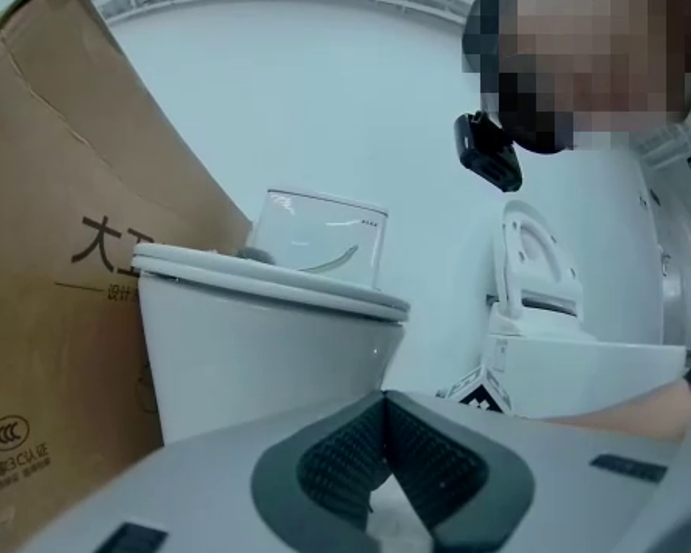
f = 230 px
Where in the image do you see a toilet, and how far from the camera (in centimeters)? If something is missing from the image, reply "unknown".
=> x=254, y=343, 14.7 centimetres
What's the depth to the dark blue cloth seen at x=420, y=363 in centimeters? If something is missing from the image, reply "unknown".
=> unknown
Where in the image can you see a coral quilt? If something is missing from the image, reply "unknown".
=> unknown
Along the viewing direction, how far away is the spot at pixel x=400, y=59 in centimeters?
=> About 104.1 centimetres from the camera.
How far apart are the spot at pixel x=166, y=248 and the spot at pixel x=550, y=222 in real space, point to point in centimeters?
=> Best guess: 146.3 centimetres.
